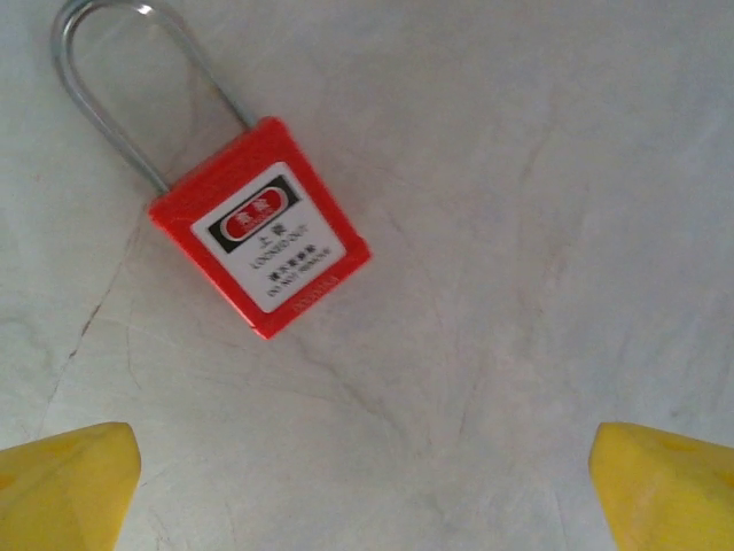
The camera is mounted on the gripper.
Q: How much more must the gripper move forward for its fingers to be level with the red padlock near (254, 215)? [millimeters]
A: approx. 39 millimeters
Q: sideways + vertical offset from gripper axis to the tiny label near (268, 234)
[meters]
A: left 0.024 meters, up 0.032 meters
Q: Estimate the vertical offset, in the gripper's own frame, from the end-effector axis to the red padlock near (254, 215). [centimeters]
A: up 3.7 centimeters
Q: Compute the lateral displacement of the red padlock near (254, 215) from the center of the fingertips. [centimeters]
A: left 2.7 centimeters
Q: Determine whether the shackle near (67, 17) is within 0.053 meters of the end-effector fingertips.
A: no
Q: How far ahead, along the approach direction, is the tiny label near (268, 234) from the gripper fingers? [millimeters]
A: approx. 39 millimeters
